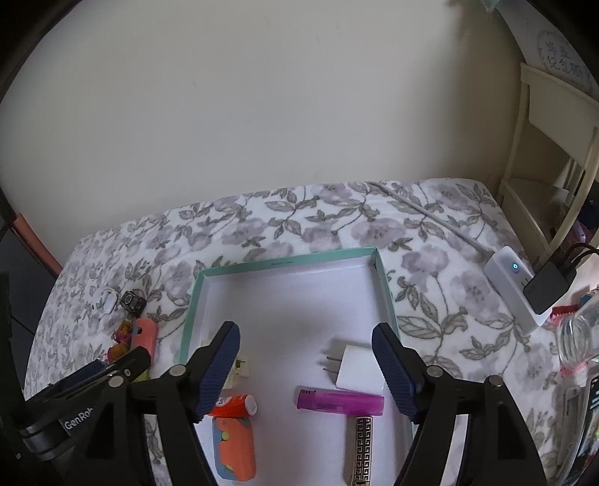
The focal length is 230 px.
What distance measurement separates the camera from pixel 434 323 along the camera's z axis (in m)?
0.217

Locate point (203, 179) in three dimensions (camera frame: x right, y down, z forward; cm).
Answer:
(-21.1, -17.8, 43.1)

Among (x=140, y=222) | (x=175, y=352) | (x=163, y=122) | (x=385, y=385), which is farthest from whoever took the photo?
(x=140, y=222)

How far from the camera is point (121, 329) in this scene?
0.265 m

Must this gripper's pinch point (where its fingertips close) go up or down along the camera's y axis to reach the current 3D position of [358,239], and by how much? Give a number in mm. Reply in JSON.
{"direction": "up", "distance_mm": 69}

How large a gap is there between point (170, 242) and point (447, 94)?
1.894 ft

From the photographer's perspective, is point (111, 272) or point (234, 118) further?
point (111, 272)

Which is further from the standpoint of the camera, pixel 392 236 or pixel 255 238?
pixel 255 238

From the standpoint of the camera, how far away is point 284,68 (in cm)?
26.3

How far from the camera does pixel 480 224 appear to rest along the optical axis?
11.13 inches

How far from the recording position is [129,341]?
25.9 cm

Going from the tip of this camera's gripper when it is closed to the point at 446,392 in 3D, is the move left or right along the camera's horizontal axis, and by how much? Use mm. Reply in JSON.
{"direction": "right", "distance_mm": 47}

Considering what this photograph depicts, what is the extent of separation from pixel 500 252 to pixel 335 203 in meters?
0.262

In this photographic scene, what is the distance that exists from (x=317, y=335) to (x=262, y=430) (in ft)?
0.388

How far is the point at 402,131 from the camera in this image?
32.8 cm

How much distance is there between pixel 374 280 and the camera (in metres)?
0.262

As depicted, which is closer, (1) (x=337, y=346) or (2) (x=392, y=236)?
(1) (x=337, y=346)

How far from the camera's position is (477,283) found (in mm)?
230

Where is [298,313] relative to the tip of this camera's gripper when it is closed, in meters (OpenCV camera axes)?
(-0.007, 0.020, 0.126)

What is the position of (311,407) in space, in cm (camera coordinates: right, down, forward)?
(0.7, 13.3, 18.2)

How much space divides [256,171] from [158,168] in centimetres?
23.8

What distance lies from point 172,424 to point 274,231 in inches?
12.40

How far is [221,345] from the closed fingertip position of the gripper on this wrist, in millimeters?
54

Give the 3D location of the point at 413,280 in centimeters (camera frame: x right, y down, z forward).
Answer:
(13.2, 2.0, 25.4)

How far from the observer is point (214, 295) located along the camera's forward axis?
0.292 meters

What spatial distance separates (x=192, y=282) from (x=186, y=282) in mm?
13

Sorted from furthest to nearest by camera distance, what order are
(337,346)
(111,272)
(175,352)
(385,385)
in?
(111,272)
(175,352)
(337,346)
(385,385)
